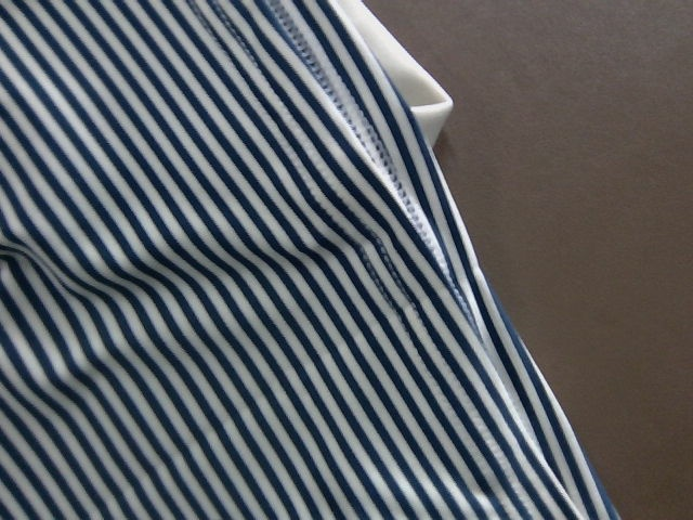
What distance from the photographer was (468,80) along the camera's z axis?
0.174m

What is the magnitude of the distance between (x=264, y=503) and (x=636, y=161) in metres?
0.170

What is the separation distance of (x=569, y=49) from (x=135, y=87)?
0.485 feet

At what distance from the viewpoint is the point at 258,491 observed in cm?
15.8

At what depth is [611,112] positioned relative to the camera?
0.578 feet

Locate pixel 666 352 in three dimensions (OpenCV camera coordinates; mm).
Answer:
(111, 33, 173)

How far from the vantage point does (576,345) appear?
0.172 metres

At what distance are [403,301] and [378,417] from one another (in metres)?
0.038

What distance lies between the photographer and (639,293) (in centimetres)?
17.4

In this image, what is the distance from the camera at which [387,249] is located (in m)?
0.160

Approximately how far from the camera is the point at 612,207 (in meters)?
0.175

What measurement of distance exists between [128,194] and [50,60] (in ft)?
0.168

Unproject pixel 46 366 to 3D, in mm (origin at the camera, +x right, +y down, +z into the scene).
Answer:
(-93, 33, 154)

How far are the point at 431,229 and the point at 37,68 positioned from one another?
13.6 centimetres

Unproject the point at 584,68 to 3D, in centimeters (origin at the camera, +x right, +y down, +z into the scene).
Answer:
(8.3, -6.7, 17.6)

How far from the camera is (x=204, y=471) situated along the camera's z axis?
0.517 ft

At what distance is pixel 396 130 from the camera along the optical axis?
159 millimetres
